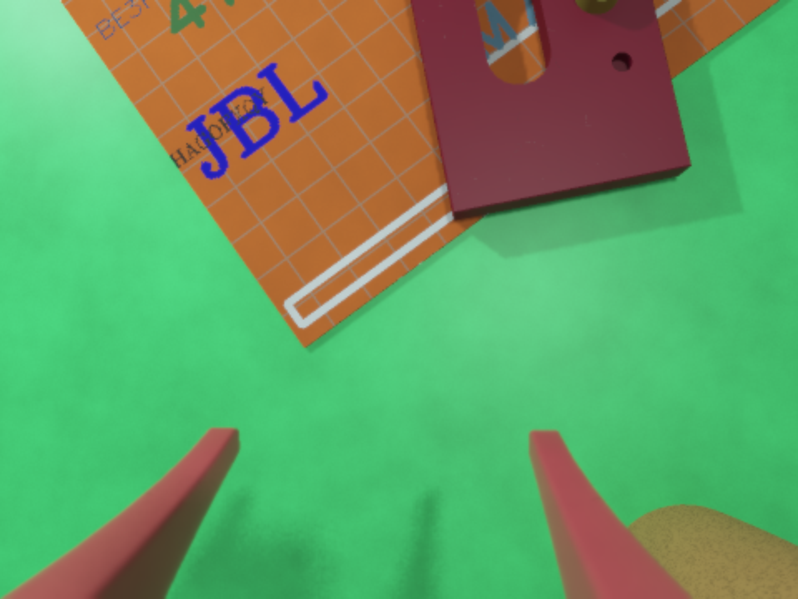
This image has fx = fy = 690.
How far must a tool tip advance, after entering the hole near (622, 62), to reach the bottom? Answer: approx. 9 mm
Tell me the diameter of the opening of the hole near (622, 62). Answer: approx. 9 mm
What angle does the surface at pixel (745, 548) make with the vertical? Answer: approx. 1 deg
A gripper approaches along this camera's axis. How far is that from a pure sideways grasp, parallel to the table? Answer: approx. 83 deg
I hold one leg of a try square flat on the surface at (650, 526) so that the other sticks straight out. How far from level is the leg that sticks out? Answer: approx. 3 deg
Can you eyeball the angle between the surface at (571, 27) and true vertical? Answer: approx. 90 deg
